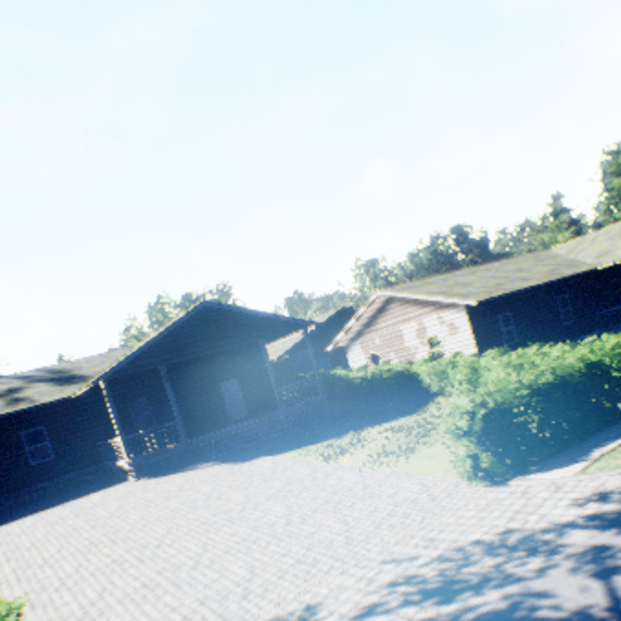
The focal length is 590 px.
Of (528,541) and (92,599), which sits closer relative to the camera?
(528,541)

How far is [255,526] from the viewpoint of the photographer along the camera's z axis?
551 inches

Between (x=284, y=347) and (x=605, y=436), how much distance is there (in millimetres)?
28979

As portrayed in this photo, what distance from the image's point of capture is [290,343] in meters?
41.6

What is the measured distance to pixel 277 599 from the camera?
9690 mm

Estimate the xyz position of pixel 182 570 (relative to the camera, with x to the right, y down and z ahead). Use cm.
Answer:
(-285, 578, 1218)

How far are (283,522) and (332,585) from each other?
168 inches

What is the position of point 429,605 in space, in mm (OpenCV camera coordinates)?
(1704, 4230, 7782)

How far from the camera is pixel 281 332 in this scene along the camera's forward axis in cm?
2841

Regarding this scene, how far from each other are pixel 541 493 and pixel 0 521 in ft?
67.2

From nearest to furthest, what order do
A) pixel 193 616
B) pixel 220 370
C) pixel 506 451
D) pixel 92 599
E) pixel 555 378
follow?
1. pixel 193 616
2. pixel 92 599
3. pixel 506 451
4. pixel 555 378
5. pixel 220 370

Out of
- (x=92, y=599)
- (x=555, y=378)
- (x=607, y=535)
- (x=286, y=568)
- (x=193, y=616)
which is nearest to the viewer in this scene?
(x=607, y=535)

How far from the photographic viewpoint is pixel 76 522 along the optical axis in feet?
61.6

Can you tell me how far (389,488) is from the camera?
572 inches

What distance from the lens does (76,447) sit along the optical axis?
26.9m

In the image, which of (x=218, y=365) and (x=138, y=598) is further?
(x=218, y=365)

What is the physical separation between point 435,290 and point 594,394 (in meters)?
16.1

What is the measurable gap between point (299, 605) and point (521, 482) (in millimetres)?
5888

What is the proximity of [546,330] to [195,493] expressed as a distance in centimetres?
2128

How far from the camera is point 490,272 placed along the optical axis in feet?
114

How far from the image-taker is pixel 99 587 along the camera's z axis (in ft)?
40.5

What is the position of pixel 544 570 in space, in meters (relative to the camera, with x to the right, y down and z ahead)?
(3.39, 3.78, 7.95)

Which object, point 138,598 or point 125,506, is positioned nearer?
point 138,598
